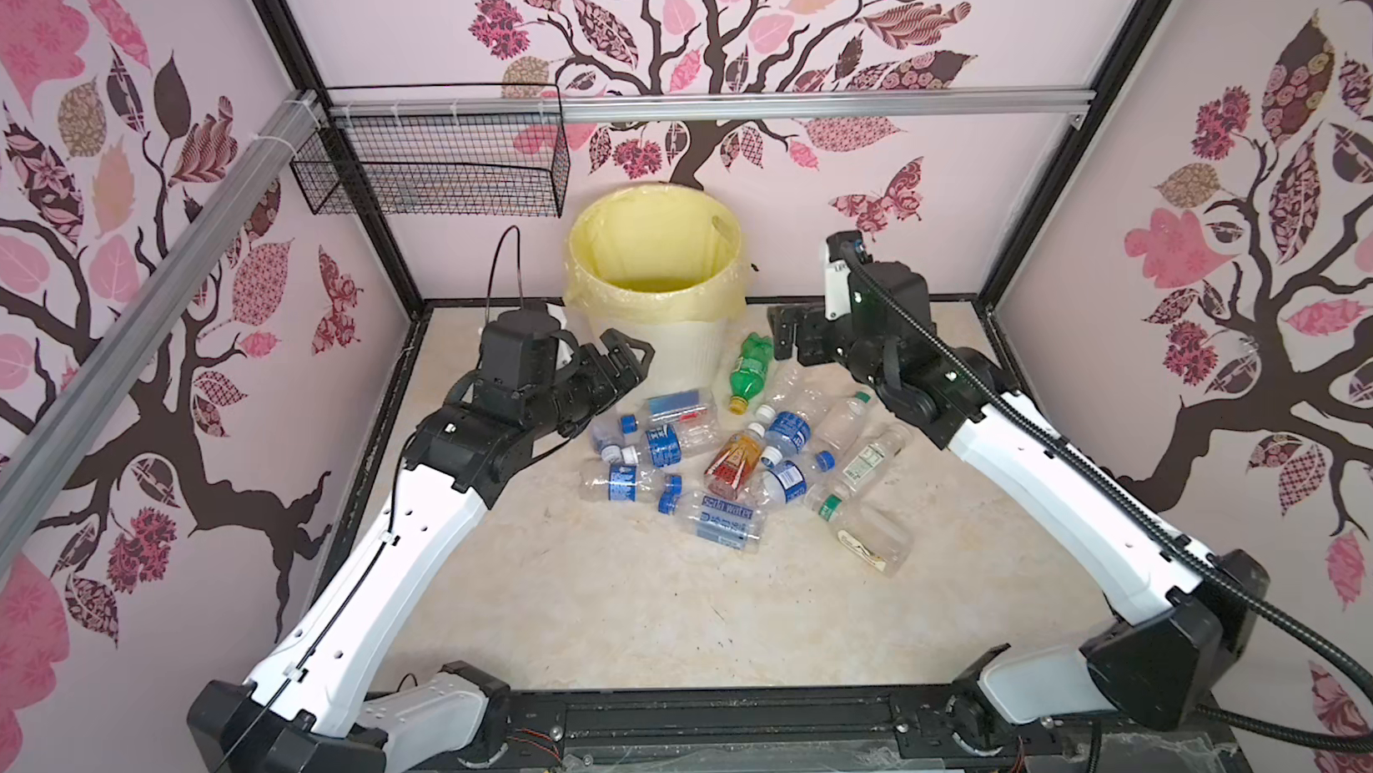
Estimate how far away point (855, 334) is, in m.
0.583
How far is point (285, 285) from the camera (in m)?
0.867
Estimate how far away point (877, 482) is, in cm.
97.2
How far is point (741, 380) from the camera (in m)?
1.054
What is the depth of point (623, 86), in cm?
94.1
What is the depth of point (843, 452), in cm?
97.2
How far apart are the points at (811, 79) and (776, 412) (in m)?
0.533
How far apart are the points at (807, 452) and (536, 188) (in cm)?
58.9
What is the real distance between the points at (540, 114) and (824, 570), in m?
0.804
